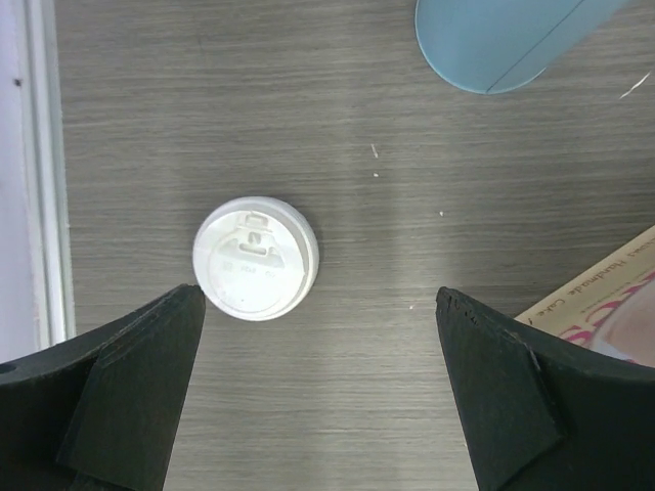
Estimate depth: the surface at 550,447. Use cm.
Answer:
It's about 7.6 centimeters away.
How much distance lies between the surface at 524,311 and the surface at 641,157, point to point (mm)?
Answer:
I'd say 136 millimeters.
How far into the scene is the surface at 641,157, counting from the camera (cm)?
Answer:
It's roughly 28.2 centimeters from the lens.
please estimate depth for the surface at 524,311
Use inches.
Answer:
Maybe 11.6 inches.
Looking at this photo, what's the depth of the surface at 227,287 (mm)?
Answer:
Approximately 284 millimeters.
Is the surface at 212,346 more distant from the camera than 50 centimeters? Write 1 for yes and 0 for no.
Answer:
0
